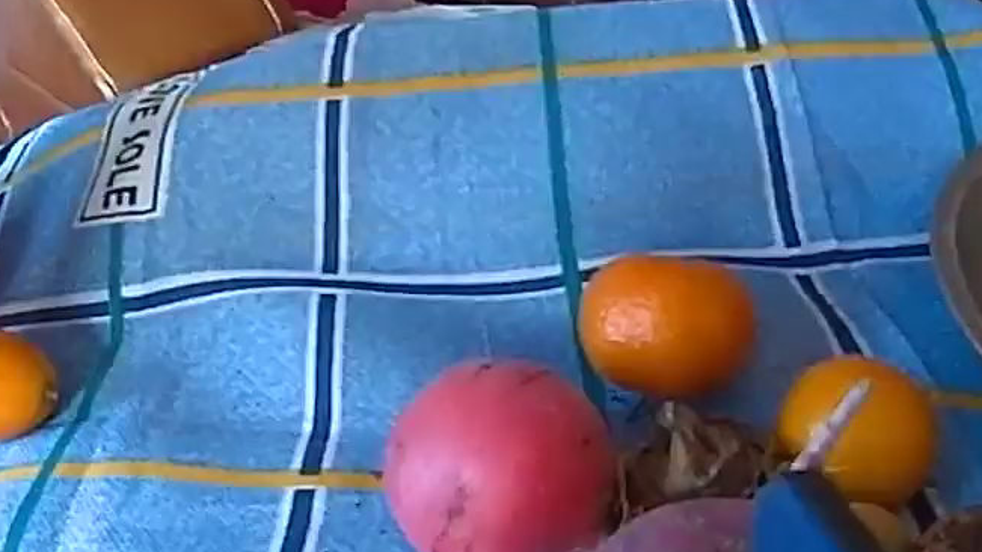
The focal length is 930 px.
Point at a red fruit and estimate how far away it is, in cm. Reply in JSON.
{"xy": [495, 466], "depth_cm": 18.3}
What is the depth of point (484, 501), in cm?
18.2
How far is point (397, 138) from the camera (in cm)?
32.6
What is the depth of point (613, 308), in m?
0.23
